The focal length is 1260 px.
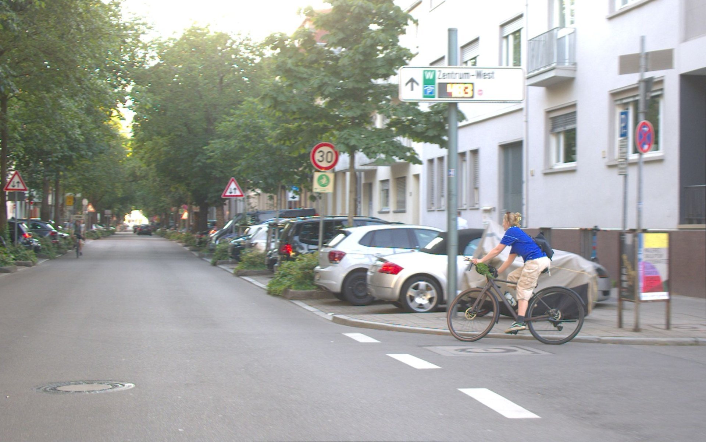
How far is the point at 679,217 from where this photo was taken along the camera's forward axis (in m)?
23.3

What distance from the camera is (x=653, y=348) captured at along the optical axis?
15191 mm

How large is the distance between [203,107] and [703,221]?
1495 inches

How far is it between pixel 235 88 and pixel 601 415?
51.7 meters

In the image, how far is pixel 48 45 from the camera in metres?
38.6

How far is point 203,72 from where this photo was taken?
56.9 m

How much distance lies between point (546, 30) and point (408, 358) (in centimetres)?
1898

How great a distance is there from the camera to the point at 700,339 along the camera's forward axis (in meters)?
15.8

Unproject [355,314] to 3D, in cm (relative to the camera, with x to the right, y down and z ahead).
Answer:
(9, 163, 2119)

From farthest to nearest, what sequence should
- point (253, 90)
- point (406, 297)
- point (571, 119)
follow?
point (253, 90) → point (571, 119) → point (406, 297)

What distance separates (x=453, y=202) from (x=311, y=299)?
694 inches

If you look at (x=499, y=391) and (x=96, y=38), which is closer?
(x=499, y=391)

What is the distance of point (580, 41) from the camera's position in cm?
2910

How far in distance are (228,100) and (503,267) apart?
43.7 m

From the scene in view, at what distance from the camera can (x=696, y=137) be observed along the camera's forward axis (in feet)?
74.9

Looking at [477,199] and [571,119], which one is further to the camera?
[477,199]

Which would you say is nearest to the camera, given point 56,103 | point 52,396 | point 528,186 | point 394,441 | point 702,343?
point 394,441

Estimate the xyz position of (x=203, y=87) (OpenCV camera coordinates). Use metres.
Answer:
(-6.63, -5.78, 56.94)

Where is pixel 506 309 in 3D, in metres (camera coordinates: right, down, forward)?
(1.90, 1.13, 15.38)

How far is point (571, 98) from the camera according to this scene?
29.2 meters

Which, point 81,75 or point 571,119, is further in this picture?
point 81,75

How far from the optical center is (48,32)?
115 ft

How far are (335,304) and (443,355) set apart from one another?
31.5ft
